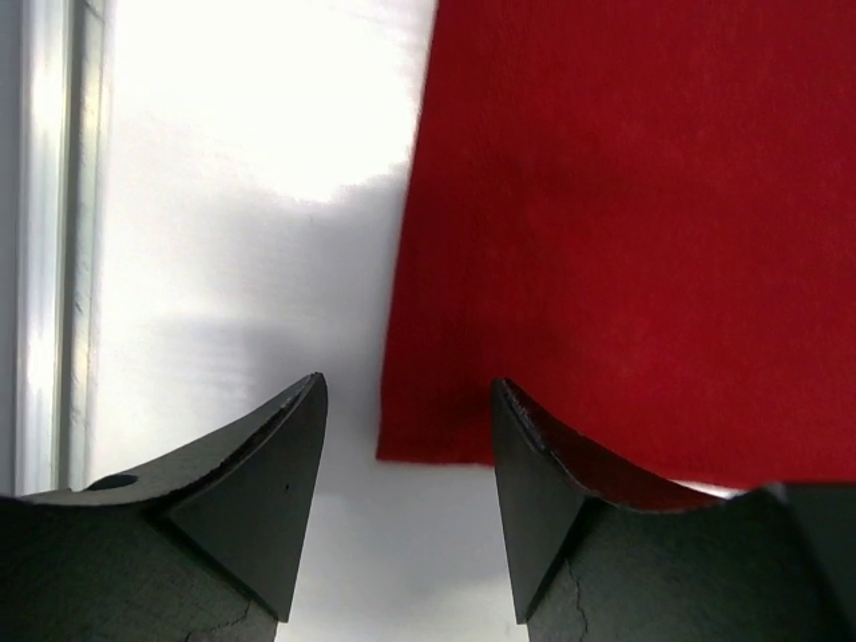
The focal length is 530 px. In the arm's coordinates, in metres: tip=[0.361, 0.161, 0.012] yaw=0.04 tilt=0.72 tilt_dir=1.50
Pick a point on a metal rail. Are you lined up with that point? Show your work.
Metal rail: pixel (60, 241)
Spot straight below the gripper: (404, 384)
Gap right in the image ≈ -0.101 m
Gap up in the image ≈ 0.041 m
Image right, in the arm's axes = (cos(yaw), sin(yaw)) = (cos(0.04), sin(0.04)) = (0.999, 0.040)
Image up, in the arm's axes = (-sin(yaw), cos(yaw)) = (-0.040, 0.999)
Move = gap right * image right + gap up * image up = -0.101 * (0.999, 0.040) + 0.041 * (-0.040, 0.999) = (-0.103, 0.037) m
New position = tip + move = (0.361, 0.161) + (-0.103, 0.037) = (0.258, 0.198) m
Distance to move = sqrt((-0.103)^2 + 0.037^2) = 0.109 m
Lined up (within 0.02 m)? 0.109 >= 0.02, so no
